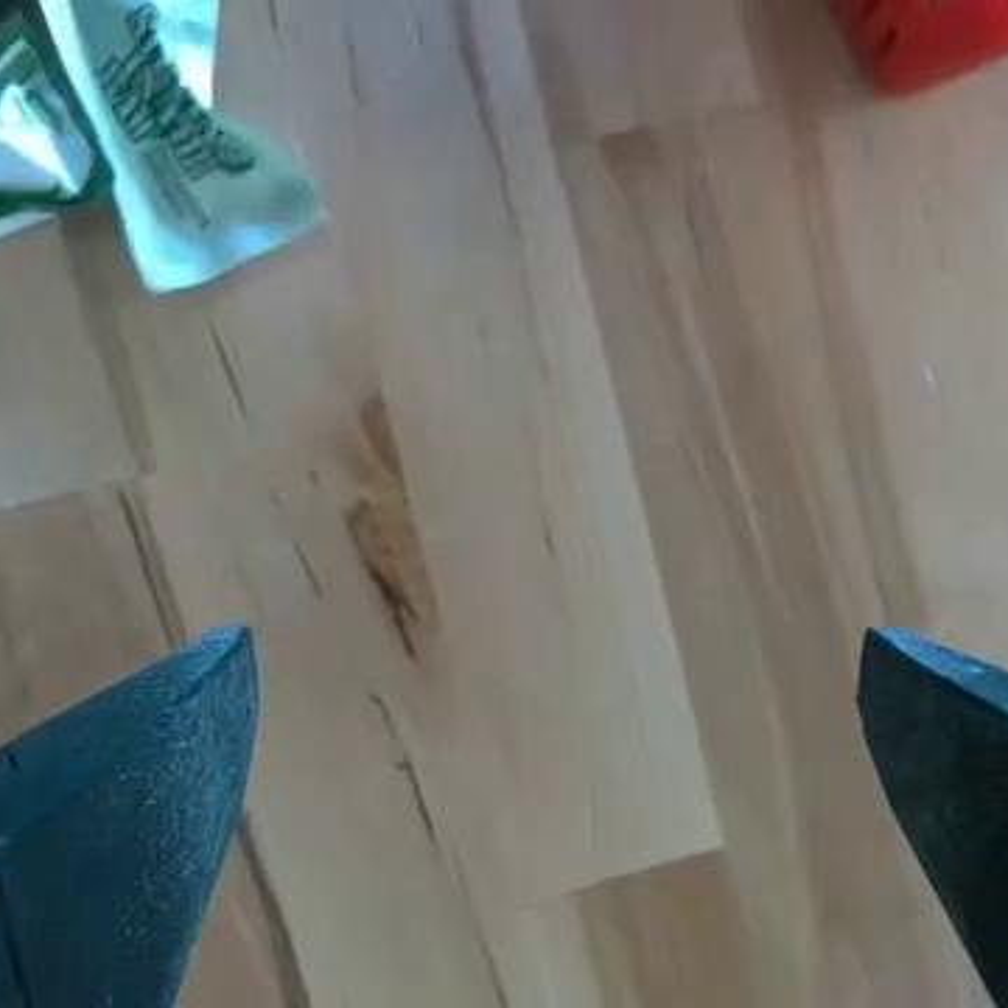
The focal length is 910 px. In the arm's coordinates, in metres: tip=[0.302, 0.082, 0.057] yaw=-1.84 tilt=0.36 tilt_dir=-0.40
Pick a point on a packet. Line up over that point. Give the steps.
Packet: at (7, 166)
Where the gripper would land: (516, 600)
Gap right in the picture ≈ -0.091 m
Gap up in the picture ≈ 0.079 m
Picture right, in the arm's axes = (cos(yaw), sin(yaw)) = (cos(-1.84), sin(-1.84)) = (-0.266, -0.964)
Picture up, in the arm's axes = (-sin(yaw), cos(yaw)) = (0.964, -0.266)
Move = gap right · picture right + gap up · picture up = -0.091 · (-0.266, -0.964) + 0.079 · (0.964, -0.266) = (0.100, 0.067) m
Goal = tip + move = (0.302, 0.082) + (0.100, 0.067) = (0.402, 0.149) m
Distance to move = √(0.100² + 0.067²) = 0.120 m
Already lined up (within 0.02 m)? 0.120 ≥ 0.02, so no
